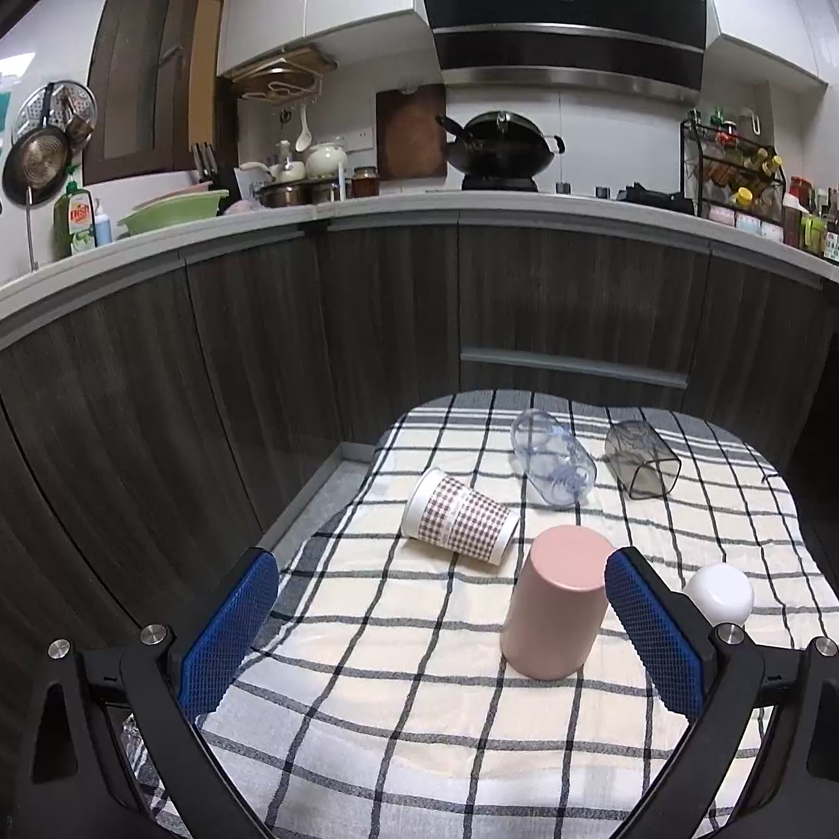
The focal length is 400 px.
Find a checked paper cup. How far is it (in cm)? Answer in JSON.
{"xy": [459, 516], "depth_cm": 33.5}
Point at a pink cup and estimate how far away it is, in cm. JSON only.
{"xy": [554, 600], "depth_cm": 21.4}
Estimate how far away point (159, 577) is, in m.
0.57
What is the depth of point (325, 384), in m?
1.11
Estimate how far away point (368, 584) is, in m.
0.34
